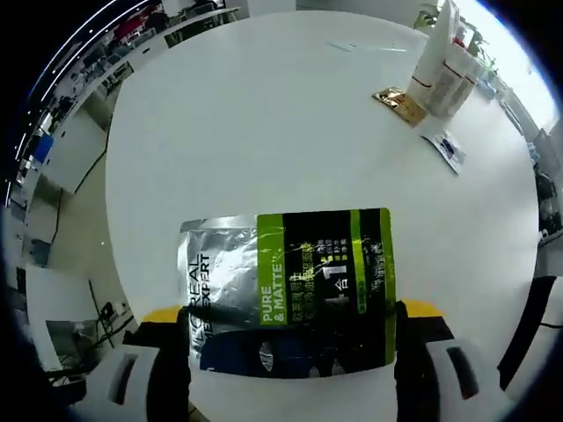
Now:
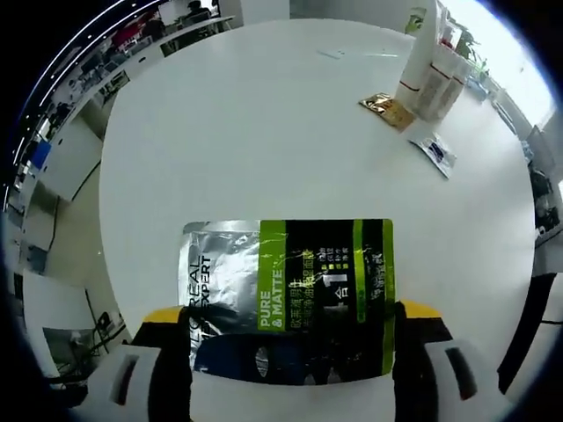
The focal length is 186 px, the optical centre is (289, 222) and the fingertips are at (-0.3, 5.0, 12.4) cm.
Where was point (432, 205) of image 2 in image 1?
[442, 201]
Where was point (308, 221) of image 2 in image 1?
[305, 213]
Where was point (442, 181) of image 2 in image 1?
[452, 177]
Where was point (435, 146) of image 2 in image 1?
[445, 142]
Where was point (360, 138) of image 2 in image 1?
[373, 131]
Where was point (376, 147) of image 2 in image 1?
[387, 142]
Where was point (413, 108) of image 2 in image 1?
[425, 104]
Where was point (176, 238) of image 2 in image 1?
[174, 236]
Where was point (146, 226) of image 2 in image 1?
[146, 221]
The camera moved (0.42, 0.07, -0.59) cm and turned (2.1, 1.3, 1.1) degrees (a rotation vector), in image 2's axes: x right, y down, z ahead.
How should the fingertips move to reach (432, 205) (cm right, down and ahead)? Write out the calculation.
Same point in image 1: (442, 201)
Lens distortion: too large to triangulate
Depth ≈ 13.9 cm
Right of the camera ≈ 13.6 cm
Down from the camera ≈ -1.7 cm
Offset = (right, down, depth) - fingertips = (13.6, -1.7, 13.9) - (-0.3, 5.0, 12.4) = (13.9, -6.7, 1.5) cm
Between the fingers? no
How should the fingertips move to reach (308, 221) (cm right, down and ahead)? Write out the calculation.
Same point in image 1: (305, 213)
Lens distortion: small
Corrected for the turn = (305, 213) rotated by (-2.1, -1.3, -1.1) degrees = (301, 220)
Parallax in x = 301 - 308 = -7 px, too small to triangulate
Depth ≈ 12.9 cm
Right of the camera = (x - centre x) × depth / focal length = (308 - 289) × 12.9 / 186 = 1.3 cm
Down from the camera = (y - centre y) × depth / focal length = (221 - 222) × 12.9 / 186 = -0.1 cm
Offset = (right, down, depth) - fingertips = (1.3, -0.1, 12.9) - (-0.3, 5.0, 12.4) = (1.6, -5.1, 0.5) cm
Between the fingers? no
